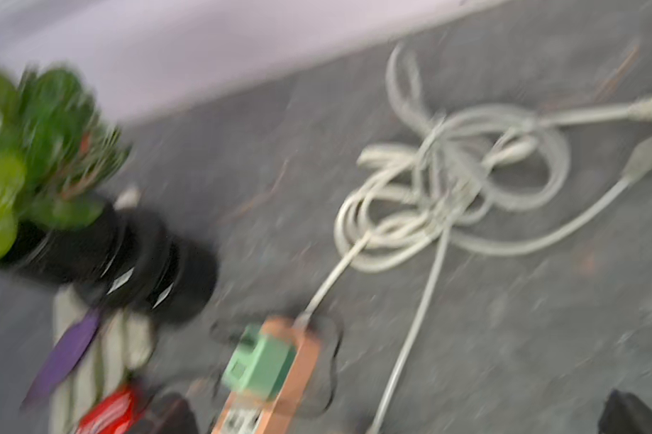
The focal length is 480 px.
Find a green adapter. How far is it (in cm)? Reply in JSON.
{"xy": [264, 354], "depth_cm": 37.4}
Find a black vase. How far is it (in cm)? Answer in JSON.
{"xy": [131, 266], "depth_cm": 44.3}
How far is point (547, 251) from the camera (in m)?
0.399
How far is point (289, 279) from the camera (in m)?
0.483
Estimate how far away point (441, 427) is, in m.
0.363
